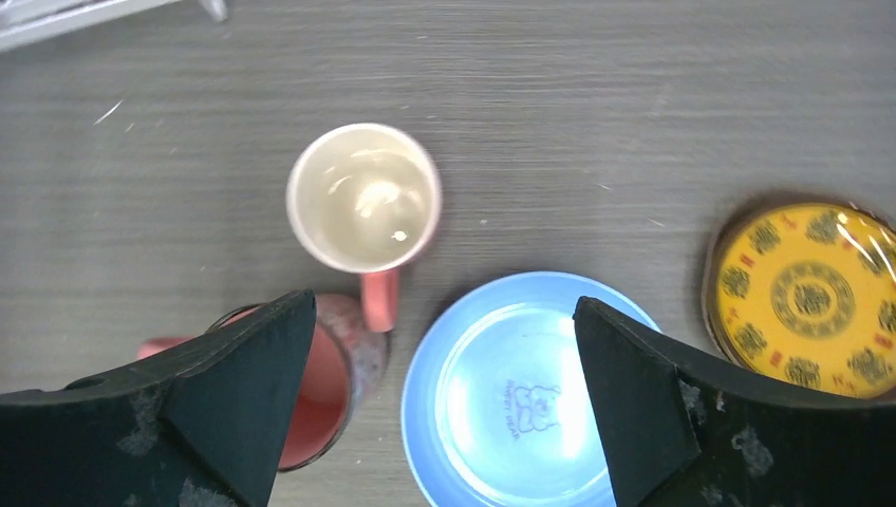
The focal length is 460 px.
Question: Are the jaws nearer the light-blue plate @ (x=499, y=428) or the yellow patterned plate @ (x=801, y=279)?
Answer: light-blue plate

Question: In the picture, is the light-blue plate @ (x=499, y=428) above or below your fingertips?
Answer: below

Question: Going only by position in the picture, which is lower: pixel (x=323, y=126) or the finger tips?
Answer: the finger tips

